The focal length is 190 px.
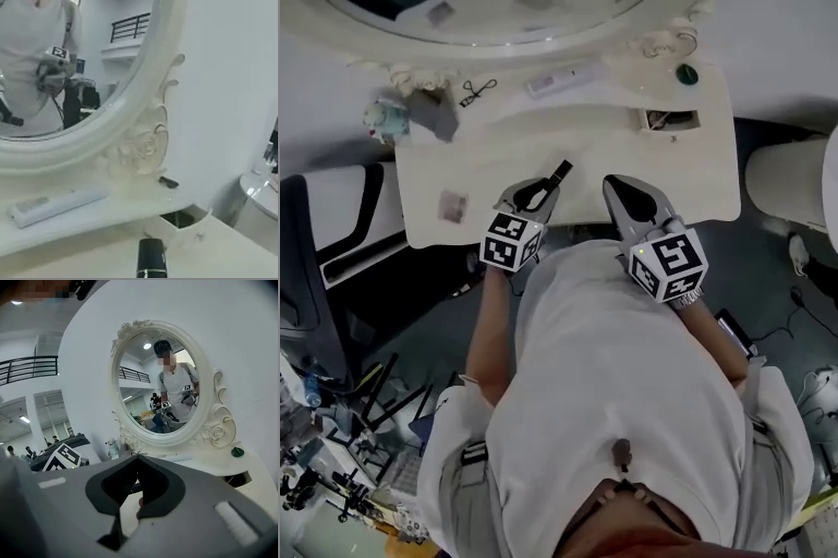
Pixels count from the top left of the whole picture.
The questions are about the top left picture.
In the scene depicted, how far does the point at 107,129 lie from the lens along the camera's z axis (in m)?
0.381

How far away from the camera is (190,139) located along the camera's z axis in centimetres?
64.3

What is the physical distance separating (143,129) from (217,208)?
86.9cm

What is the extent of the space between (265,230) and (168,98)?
825mm

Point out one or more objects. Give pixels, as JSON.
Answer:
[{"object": "oval mirror", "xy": [33, 12]}]

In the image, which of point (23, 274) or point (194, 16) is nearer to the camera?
point (23, 274)

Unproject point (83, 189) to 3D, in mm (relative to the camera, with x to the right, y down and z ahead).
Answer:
(-105, 91, 345)

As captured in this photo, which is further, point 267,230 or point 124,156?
point 267,230

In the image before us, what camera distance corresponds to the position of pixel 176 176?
2.132 feet

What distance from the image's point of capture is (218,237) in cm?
44.1

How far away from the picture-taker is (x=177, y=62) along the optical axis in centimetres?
45.0

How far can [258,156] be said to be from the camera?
1343 mm

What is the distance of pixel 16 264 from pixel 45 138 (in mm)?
230

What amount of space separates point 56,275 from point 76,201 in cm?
13.4

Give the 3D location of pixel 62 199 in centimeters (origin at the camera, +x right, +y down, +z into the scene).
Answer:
(-12.7, 9.5, 29.7)

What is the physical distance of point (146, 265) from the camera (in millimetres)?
102

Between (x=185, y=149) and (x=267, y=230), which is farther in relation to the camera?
(x=267, y=230)

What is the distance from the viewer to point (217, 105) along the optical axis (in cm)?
69.1
